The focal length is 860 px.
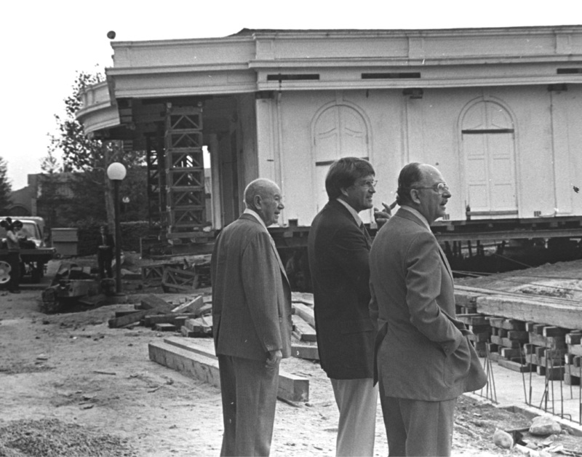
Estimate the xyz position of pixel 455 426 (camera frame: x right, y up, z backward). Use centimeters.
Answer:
(148, -178, -777)

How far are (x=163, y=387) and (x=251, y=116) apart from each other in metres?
14.4

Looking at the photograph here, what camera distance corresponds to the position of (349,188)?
5.61m

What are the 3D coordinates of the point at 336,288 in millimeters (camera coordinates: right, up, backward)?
(287, -379, -5449)

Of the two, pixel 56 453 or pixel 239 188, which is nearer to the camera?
pixel 56 453

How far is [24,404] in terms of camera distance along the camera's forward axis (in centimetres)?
862

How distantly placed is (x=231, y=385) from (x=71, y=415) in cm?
314

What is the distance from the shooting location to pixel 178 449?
6641 mm

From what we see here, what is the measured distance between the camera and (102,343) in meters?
13.5

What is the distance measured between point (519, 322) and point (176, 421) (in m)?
5.43

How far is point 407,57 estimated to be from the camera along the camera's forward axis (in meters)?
21.4

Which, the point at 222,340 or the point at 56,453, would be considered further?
the point at 56,453

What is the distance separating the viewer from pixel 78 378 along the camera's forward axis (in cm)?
1017

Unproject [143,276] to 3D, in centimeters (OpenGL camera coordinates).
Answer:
(-402, -130, -2358)

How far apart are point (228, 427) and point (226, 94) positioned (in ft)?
53.8

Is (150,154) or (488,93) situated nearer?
(488,93)

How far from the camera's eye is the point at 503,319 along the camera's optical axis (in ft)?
38.0

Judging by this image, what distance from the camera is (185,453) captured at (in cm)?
652

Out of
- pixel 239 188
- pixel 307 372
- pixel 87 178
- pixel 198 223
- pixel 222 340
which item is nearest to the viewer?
pixel 222 340

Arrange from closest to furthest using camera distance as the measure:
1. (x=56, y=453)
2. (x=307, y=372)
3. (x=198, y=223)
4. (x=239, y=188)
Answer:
(x=56, y=453) → (x=307, y=372) → (x=198, y=223) → (x=239, y=188)

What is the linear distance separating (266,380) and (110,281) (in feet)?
50.3

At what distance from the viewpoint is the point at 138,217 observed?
4828cm

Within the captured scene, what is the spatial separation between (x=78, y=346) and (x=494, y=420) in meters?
7.41
